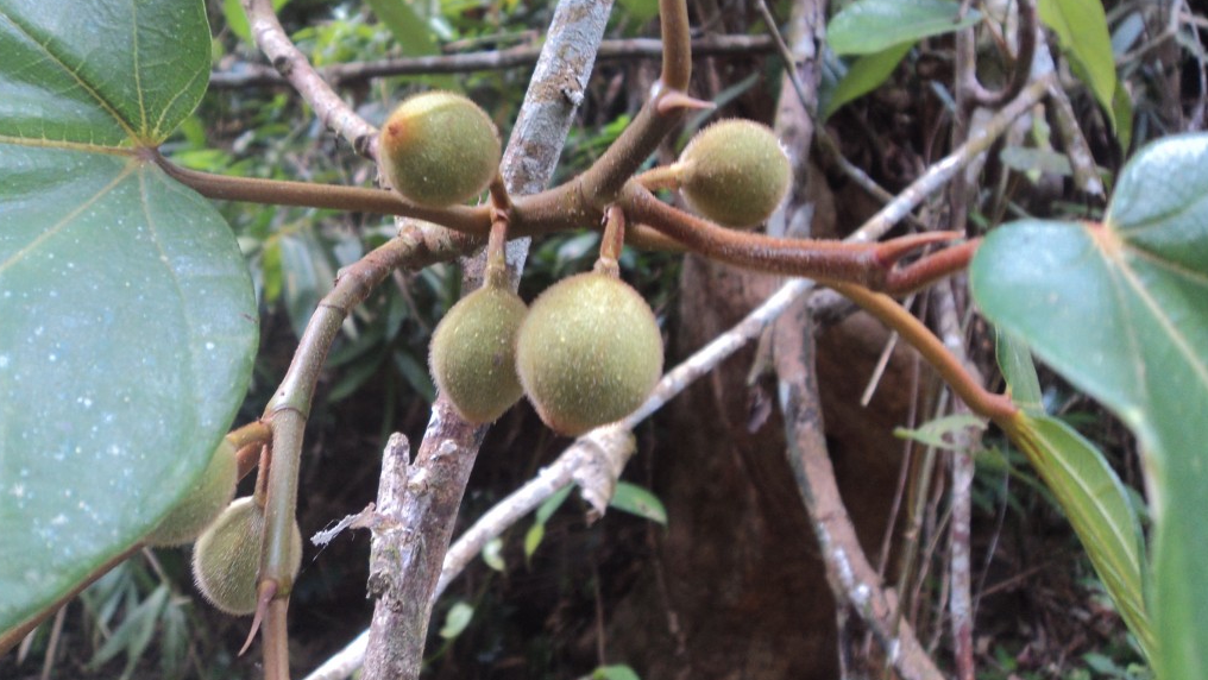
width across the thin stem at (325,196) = 3 millimetres
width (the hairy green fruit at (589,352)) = 18 millimetres
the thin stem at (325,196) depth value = 154 millimetres
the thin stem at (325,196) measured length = 42 millimetres
